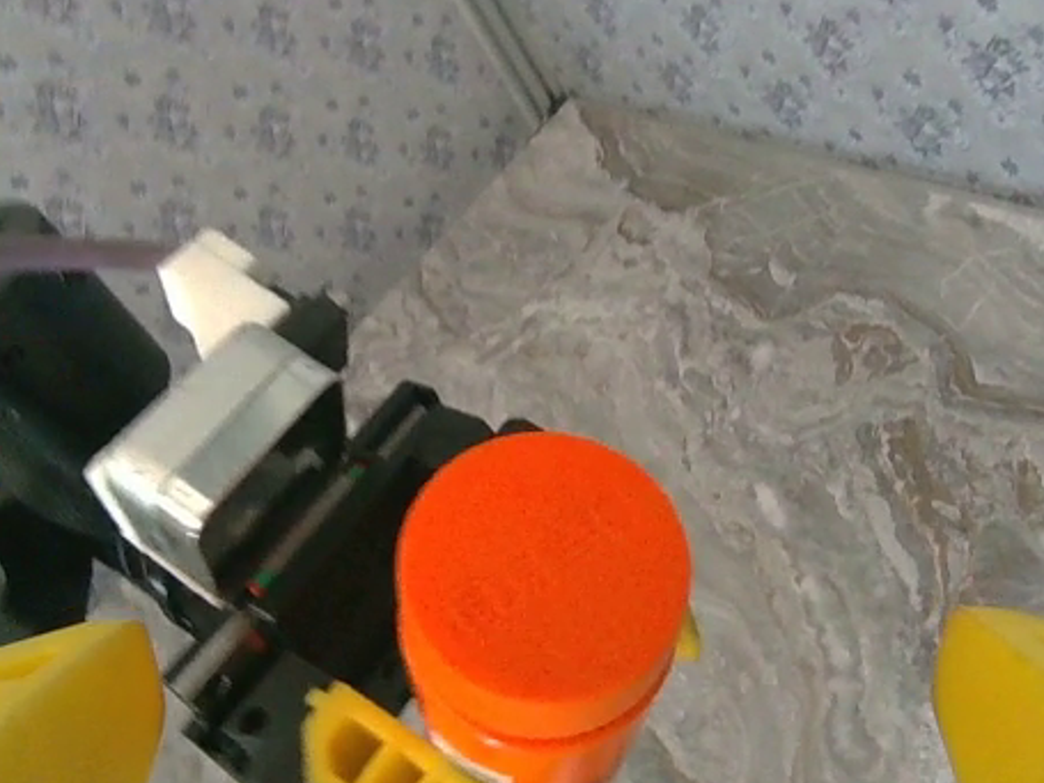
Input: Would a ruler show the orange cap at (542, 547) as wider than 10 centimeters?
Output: no
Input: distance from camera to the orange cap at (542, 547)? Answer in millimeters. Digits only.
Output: 148
